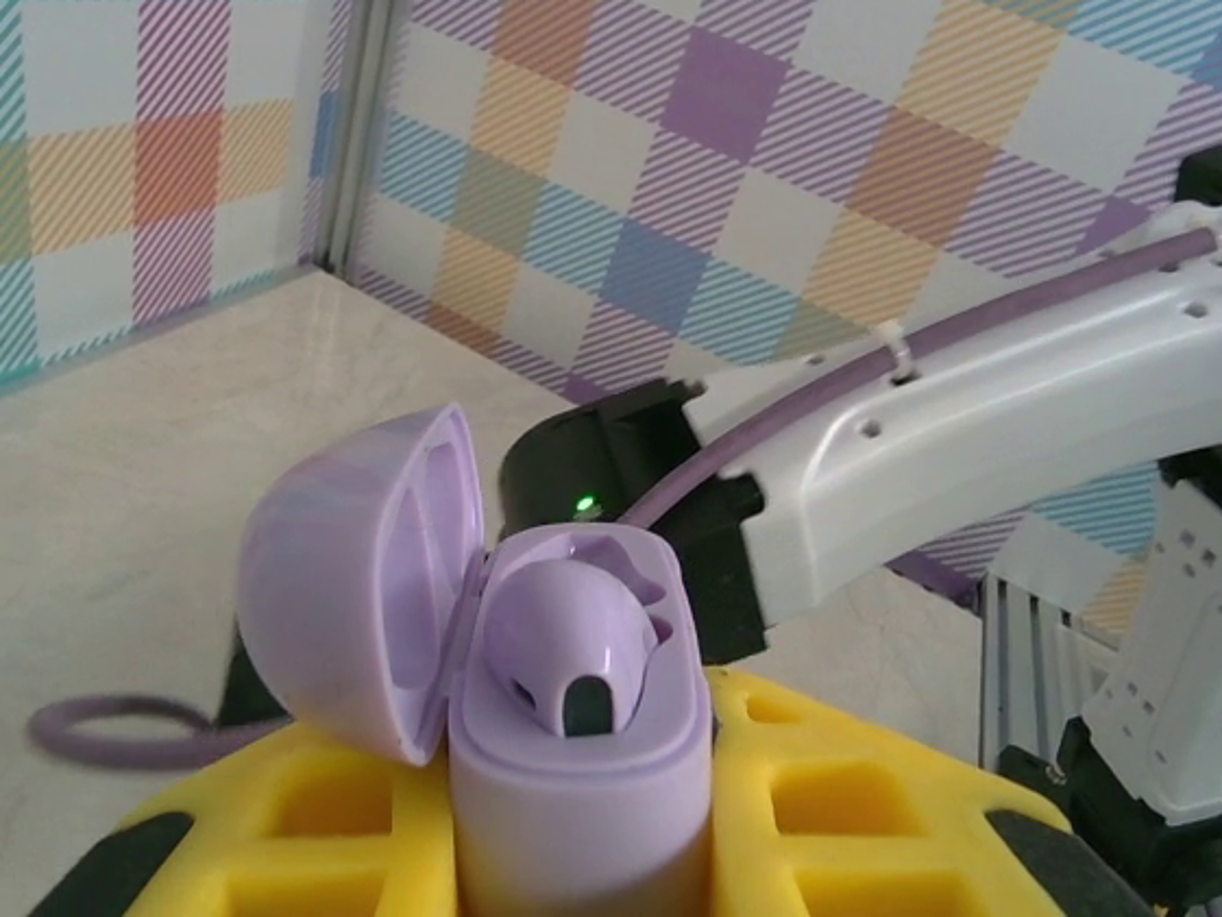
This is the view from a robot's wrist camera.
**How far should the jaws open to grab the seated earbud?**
0.014 m.

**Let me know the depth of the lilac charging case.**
0.057 m.

